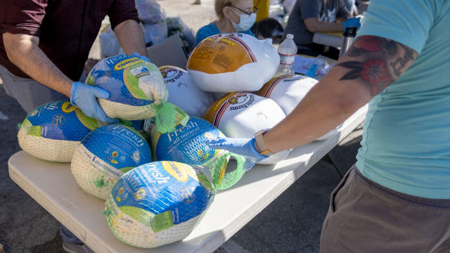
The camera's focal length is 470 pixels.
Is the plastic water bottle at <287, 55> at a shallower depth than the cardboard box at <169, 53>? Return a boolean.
true
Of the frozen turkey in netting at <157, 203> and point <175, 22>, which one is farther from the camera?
That would be point <175, 22>.
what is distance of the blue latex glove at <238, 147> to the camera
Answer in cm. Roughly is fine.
Somewhere near 140 centimeters.
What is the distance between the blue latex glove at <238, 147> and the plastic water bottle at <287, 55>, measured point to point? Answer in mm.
Around 792 millimeters.
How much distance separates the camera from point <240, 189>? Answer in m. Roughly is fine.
Depth: 1.56 meters.
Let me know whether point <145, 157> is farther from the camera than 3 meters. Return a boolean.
false
